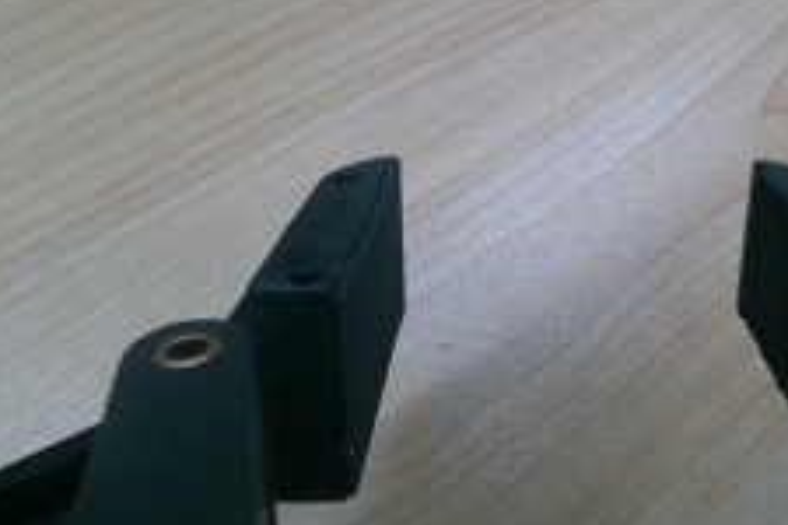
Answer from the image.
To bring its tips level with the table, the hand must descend 2 cm.
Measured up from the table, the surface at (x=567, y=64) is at 0 cm.
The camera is 12 cm above the table.
